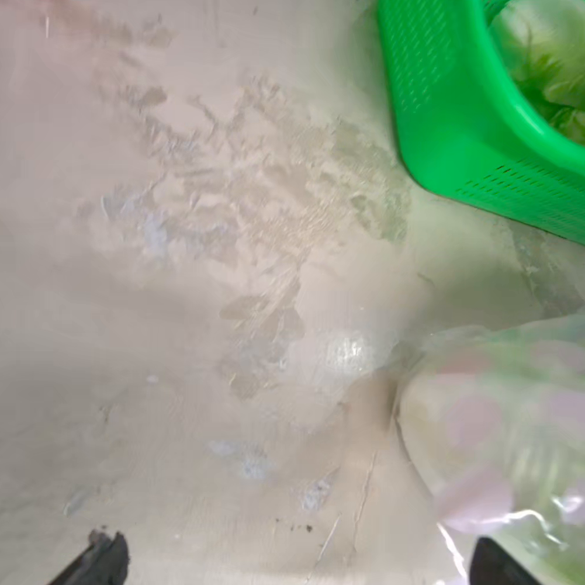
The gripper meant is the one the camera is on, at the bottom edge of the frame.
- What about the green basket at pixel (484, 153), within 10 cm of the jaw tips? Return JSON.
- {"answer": false}
